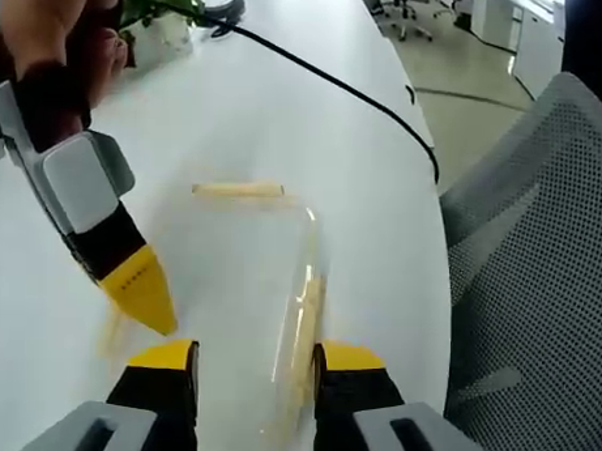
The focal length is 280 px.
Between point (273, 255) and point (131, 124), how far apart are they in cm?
35.3

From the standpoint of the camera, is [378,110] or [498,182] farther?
[378,110]

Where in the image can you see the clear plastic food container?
(243, 315)

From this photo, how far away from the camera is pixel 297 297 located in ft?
0.675

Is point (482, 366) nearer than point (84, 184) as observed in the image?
No

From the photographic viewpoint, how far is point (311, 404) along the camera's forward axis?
0.530 ft

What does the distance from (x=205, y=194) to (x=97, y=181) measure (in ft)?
0.647

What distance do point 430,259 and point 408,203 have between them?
58 mm

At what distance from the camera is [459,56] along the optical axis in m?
1.937

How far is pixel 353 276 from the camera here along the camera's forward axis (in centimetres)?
21.1

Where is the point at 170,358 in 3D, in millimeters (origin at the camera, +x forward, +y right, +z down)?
(84, -46, 49)

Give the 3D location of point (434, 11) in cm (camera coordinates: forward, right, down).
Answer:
(264.8, 198.6, -290.6)

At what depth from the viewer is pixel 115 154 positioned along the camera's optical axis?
0.091m

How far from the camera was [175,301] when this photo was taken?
0.688 feet

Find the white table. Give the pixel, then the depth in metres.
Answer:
(251, 94), 0.366 metres

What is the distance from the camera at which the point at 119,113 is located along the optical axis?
40.9 cm

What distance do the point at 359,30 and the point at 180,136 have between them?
1.489 feet

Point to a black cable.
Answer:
(349, 89)

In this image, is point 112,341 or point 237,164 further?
point 237,164

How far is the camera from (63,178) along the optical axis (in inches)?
2.59

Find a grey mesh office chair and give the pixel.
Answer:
(570, 277)
